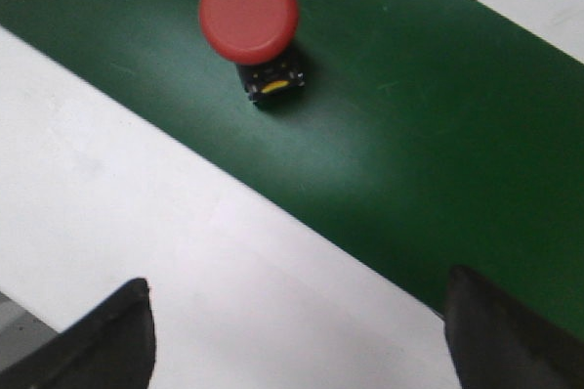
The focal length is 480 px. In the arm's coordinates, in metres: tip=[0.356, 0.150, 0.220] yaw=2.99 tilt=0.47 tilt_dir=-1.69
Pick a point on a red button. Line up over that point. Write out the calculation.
Red button: pixel (249, 4)
Where the gripper would land: (310, 261)
Gap right in the picture ≈ -0.020 m
Gap up in the picture ≈ 0.104 m
Picture right, in the arm's axes = (cos(yaw), sin(yaw)) = (cos(2.99), sin(2.99)) = (-0.989, 0.151)
Picture up, in the arm's axes = (-sin(yaw), cos(yaw)) = (-0.151, -0.989)
Move = gap right × picture right + gap up × picture up = -0.020 × (-0.989, 0.151) + 0.104 × (-0.151, -0.989) = (0.004, -0.106) m
Goal = tip + move = (0.356, 0.150) + (0.004, -0.106) = (0.360, 0.044) m
Distance to move = √(0.004² + (-0.106)²) = 0.106 m
Already lined up (within 0.02 m)? 0.106 ≥ 0.02, so no
